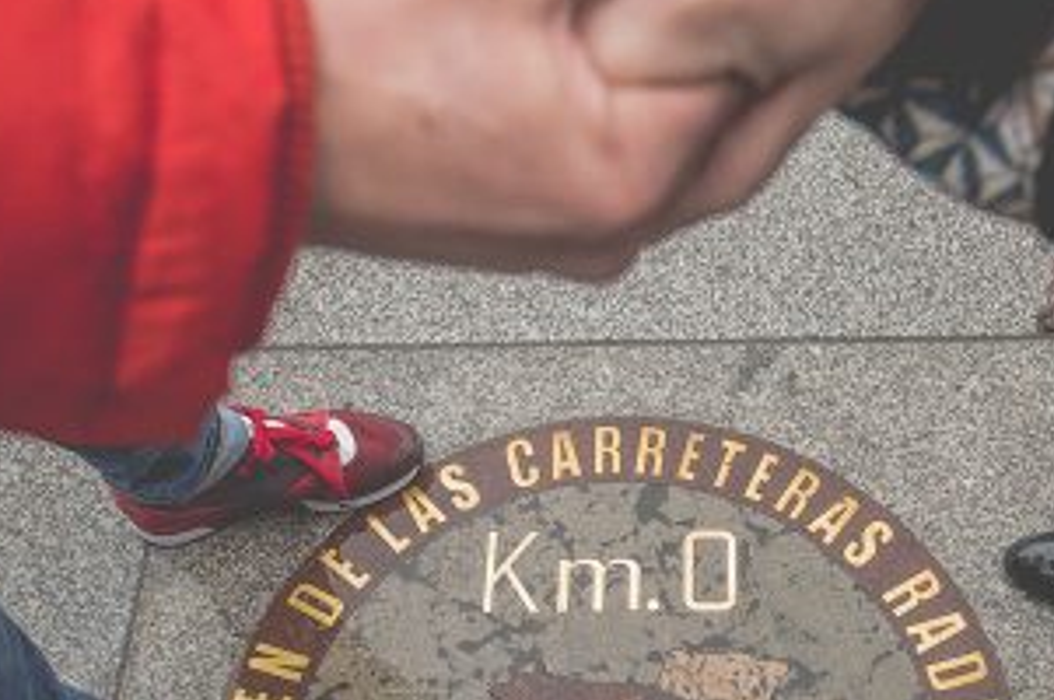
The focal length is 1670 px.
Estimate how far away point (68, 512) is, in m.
1.63
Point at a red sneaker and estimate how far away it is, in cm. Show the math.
Position in the image: (292, 474)
Opposite edges: (131, 519), (418, 435)
Size in the image = √((418 − 131)² + (519 − 435)²) = 299 px
True size ≈ 27.9 cm
Distance = focal length × true size / size in the image = 1670 × 27.9 / 299 = 155.8 cm
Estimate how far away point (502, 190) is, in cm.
76.4
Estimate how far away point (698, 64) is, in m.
0.77
